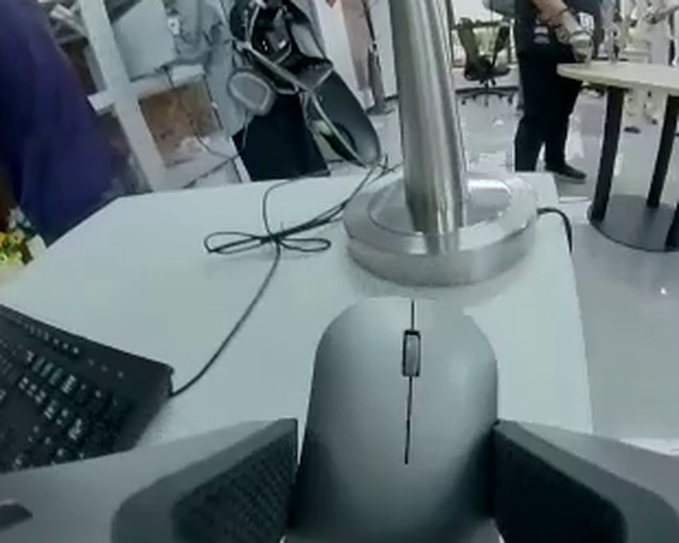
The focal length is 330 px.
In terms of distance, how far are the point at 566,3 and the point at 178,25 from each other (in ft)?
5.197

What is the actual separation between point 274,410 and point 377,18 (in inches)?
220.97

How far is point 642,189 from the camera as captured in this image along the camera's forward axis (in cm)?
146.7

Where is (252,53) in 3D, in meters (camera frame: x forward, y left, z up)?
(0.991, 0.309, 0.718)

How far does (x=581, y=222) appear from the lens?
4.630ft

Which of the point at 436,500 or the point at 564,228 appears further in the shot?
the point at 564,228

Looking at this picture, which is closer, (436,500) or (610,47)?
(436,500)

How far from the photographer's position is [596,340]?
3.020 feet

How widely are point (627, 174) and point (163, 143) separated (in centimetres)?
305.7

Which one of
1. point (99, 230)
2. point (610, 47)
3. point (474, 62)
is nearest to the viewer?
point (99, 230)

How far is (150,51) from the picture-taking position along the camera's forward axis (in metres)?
1.034

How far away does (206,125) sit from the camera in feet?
7.501

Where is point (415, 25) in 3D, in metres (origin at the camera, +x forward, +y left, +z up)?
(0.167, -0.041, 0.148)

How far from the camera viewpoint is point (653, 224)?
119.5 centimetres

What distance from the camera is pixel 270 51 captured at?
103.5 centimetres

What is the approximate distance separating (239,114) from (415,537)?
1.281m

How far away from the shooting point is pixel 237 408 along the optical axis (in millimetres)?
179

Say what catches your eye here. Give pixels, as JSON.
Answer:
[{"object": "mouse", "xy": [404, 421]}, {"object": "keyboard", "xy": [38, 388]}]
